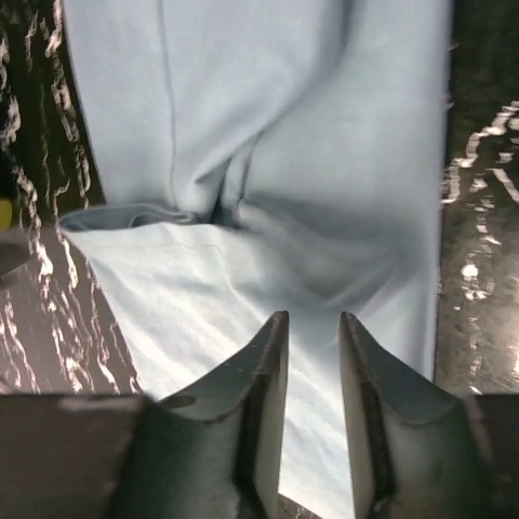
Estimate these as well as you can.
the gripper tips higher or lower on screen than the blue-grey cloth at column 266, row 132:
Lower
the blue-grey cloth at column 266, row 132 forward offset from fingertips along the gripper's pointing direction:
12 cm
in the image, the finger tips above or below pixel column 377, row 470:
Above
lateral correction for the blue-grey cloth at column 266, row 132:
Left
